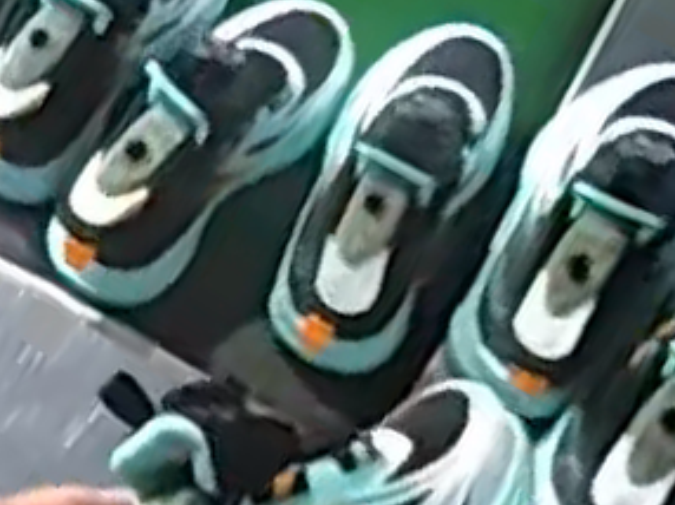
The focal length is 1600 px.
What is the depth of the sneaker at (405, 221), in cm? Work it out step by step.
Opposite edges: (476, 24), (305, 365)
Physical size parallel to the image plane ≈ 19.3 cm
Apparent size = √((476 − 305)² + (365 − 24)²) = 381 px
Depth = focal length × physical size / apparent size = 1600 × 19.3 / 381 = 81.0 cm
